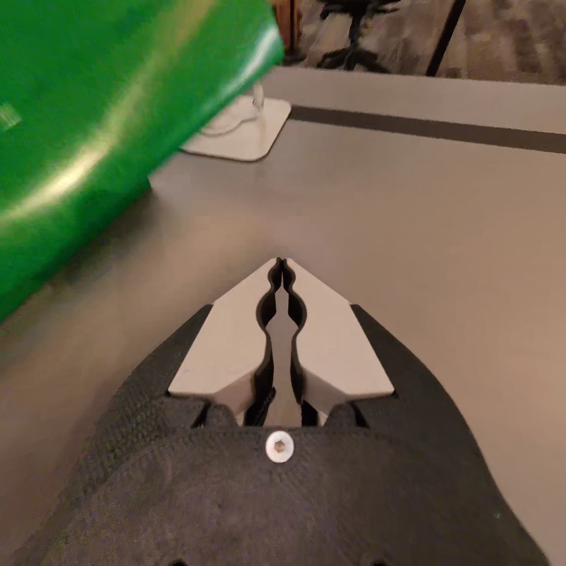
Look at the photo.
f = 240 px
What depth would a depth sensor at the camera report for point x=402, y=220? Measure in meters. -> 0.285 m
How much more distant from the viewpoint is point x=491, y=59 than point x=10, y=387? Measure in meters. -> 1.600 m
Which has the lower depth value, point x=563, y=272 or point x=437, y=543? -> point x=437, y=543
how far point x=491, y=59 from point x=402, y=220
Measure in meters. -> 2.674 m
i need the depth for point x=350, y=0
Measure in meters. -> 1.216 m
distance camera point x=474, y=36
Measure in meters. -> 2.028 m
